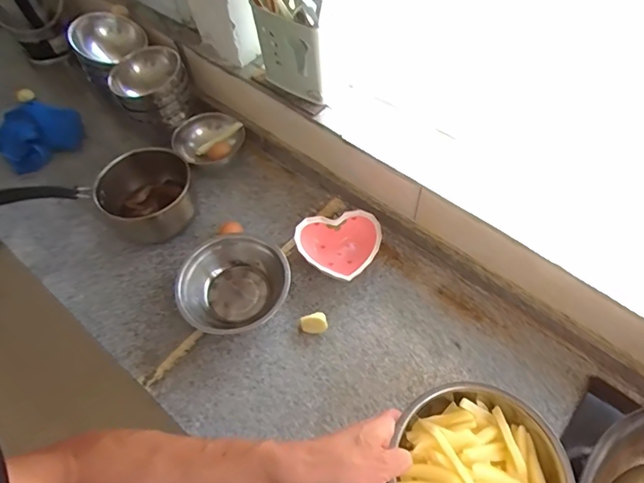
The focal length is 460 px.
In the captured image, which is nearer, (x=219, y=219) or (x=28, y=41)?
(x=219, y=219)

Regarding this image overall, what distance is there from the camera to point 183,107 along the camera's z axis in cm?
94.3

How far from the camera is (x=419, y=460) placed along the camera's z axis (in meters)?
0.481

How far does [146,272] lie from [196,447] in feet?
1.628

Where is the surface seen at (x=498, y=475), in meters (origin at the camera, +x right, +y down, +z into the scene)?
(0.181, 0.240, 0.470)

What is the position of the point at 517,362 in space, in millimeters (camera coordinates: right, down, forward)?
(305, 188, 710)

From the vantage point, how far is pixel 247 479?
1.347 feet

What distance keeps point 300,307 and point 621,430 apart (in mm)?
480

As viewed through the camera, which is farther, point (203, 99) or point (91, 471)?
point (203, 99)

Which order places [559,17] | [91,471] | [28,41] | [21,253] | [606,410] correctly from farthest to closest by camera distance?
1. [28,41]
2. [21,253]
3. [606,410]
4. [559,17]
5. [91,471]

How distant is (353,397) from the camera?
70.9cm

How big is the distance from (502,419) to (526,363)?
0.238 meters

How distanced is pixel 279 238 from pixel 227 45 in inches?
14.90

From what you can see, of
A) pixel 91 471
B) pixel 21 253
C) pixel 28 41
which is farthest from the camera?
pixel 28 41

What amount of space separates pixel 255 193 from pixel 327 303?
286mm

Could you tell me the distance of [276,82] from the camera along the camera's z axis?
0.866m

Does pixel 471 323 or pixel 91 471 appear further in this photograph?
pixel 471 323

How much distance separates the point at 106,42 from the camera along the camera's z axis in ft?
3.186

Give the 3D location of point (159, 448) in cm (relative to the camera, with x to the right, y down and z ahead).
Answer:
(-14.2, 18.1, 41.3)

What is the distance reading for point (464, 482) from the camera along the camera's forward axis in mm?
464

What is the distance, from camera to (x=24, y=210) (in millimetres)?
950

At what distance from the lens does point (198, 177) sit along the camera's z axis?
3.048 feet

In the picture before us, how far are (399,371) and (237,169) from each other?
50.3 cm
